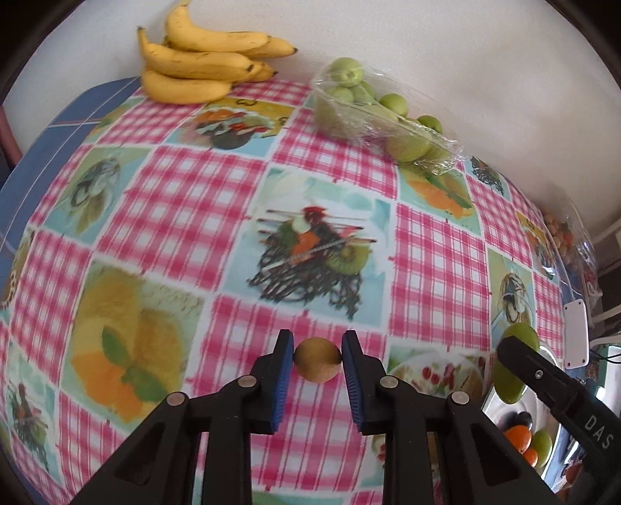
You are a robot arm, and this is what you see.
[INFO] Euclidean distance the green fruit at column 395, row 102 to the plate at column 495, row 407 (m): 0.37
